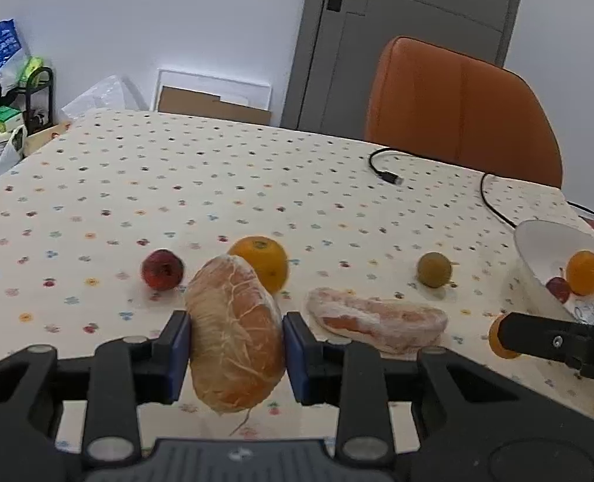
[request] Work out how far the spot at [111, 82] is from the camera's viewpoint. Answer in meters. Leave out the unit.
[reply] 1.460
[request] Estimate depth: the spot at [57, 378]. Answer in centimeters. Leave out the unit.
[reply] 8.3
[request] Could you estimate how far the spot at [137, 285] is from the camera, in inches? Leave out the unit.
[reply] 9.6
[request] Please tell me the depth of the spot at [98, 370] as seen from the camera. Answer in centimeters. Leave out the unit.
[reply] 8.1
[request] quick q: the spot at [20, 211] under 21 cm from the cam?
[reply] No.
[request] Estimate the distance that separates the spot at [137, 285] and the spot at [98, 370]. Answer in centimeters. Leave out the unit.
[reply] 17.1
